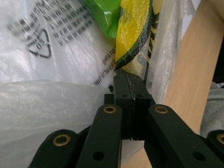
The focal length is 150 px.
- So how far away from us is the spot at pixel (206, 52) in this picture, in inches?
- 9.0 inches
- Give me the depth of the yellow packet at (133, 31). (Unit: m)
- 0.116 meters
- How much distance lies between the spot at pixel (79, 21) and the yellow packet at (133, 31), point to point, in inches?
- 1.6 inches
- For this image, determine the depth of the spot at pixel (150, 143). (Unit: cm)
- 7.7 centimeters
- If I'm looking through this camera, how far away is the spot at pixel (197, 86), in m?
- 0.205 meters
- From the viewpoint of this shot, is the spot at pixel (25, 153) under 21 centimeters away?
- Yes
